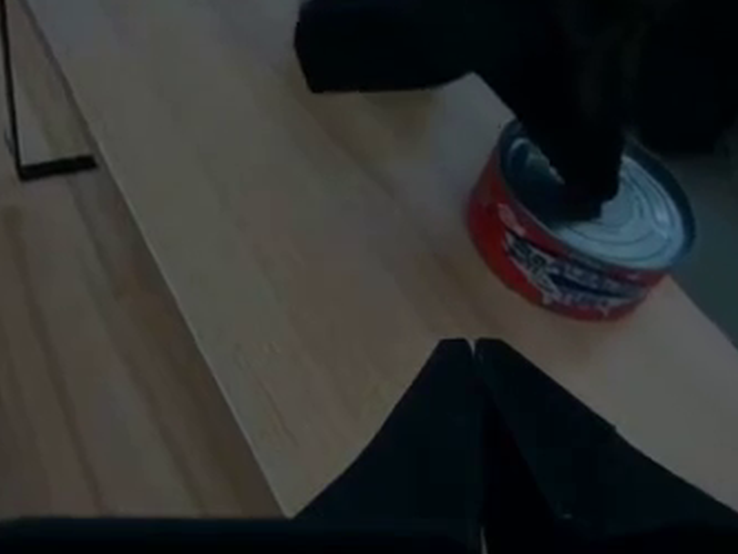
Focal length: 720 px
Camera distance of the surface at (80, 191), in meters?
0.435 m.
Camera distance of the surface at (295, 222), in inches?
10.4 in.
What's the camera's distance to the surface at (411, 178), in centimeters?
29.8 cm.
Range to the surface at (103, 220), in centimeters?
42.5 cm.
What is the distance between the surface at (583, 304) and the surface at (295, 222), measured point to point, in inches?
4.3 in.
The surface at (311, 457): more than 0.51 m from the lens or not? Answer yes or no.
No.
